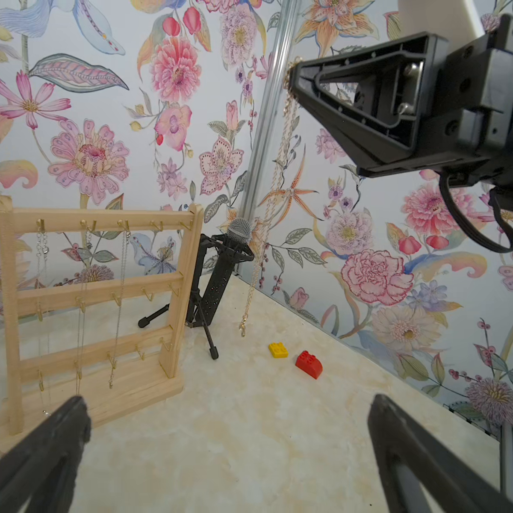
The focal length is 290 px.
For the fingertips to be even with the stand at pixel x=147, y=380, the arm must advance 263 millimeters.
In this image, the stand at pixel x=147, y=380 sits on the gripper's left.
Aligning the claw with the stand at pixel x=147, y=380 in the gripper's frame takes 134 millimeters to the left and 297 millimeters down.
